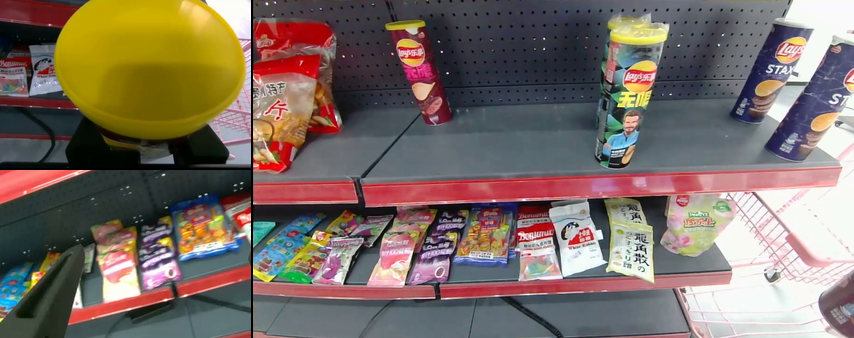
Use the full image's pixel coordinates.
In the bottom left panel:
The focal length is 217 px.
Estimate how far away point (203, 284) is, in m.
0.575
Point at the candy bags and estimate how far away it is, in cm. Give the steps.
Location: (159, 257)
Endpoints: (138, 257), (177, 250)
Span in the image = √((177 − 138)² + (257 − 250)²) = 40 px
Physical span ≈ 11.8 cm
Distance = focal length × physical span ÷ span in the image = 217 × 11.8 ÷ 40 = 64.0 cm
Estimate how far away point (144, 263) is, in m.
0.634
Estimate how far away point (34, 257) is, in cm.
82.2
